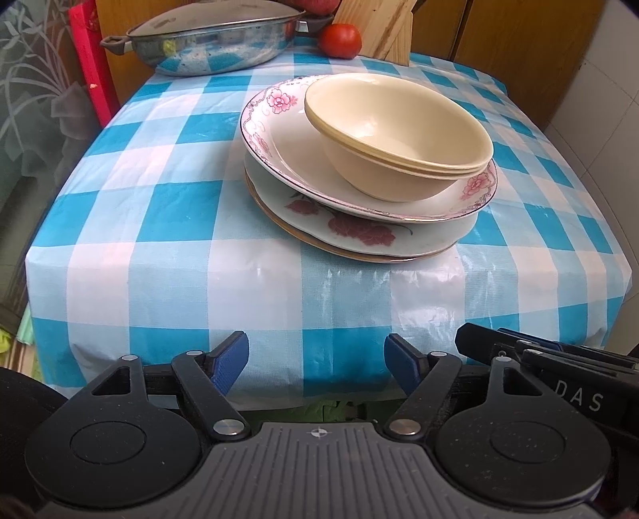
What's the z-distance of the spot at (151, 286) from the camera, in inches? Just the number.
6.4
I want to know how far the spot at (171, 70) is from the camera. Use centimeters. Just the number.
29.6
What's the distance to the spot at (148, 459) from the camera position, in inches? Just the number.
1.8
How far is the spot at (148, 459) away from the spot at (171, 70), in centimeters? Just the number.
42.6
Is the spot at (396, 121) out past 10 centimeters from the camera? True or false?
true
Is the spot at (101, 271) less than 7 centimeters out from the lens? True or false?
false
